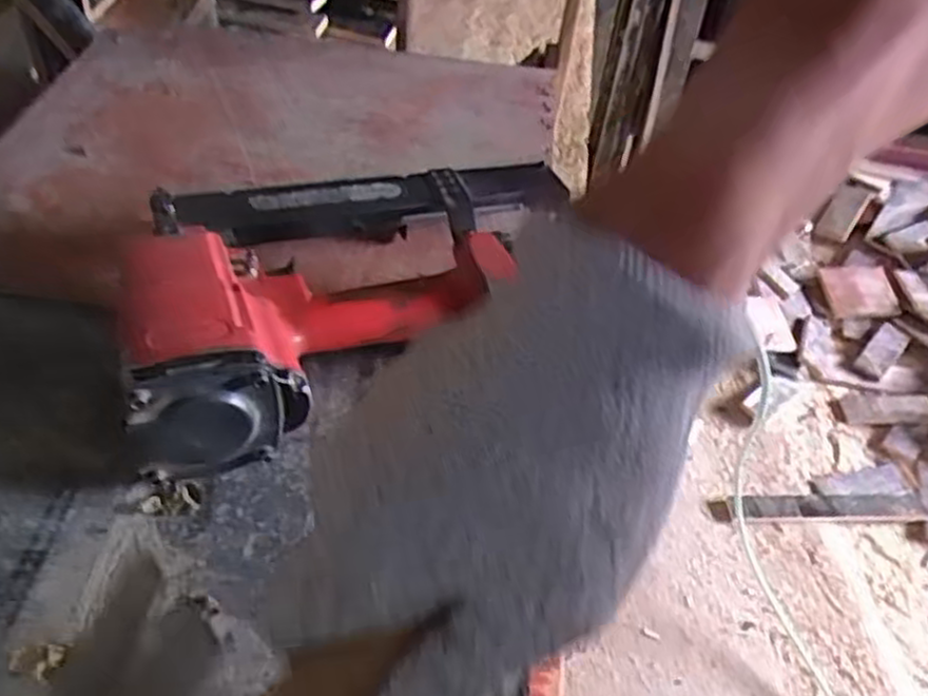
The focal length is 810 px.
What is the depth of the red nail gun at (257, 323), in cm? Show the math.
Endpoints: (153, 230), (568, 198)
Real size ≈ 26.7 cm
Size in the image = √((568 − 153)² + (230 − 198)²) = 416 px
Depth = focal length × real size / size in the image = 810 × 26.7 / 416 = 52.0 cm
